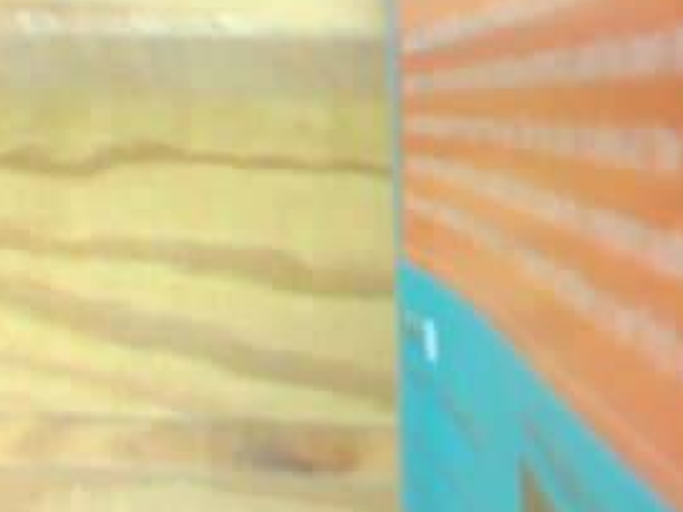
From the viewpoint of this photo, the spot at pixel <215, 452> is 49 cm away.
Judging by eye, the spot at pixel <34, 374> is 49 cm from the camera.
The straight-line distance between the spot at pixel <215, 452> and the spot at pixel <1, 308> is 8 cm.
